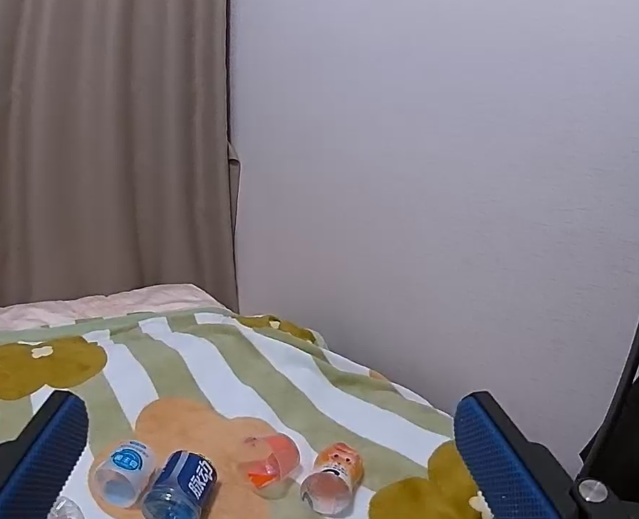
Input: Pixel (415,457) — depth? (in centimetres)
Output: The depth is 51.6cm.
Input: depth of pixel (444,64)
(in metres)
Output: It's about 0.638m away.
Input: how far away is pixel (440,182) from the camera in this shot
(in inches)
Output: Roughly 27.4in.
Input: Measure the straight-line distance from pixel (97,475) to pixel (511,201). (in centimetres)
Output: Looks like 66.2cm.
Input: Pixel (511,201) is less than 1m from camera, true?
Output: yes
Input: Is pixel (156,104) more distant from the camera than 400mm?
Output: yes
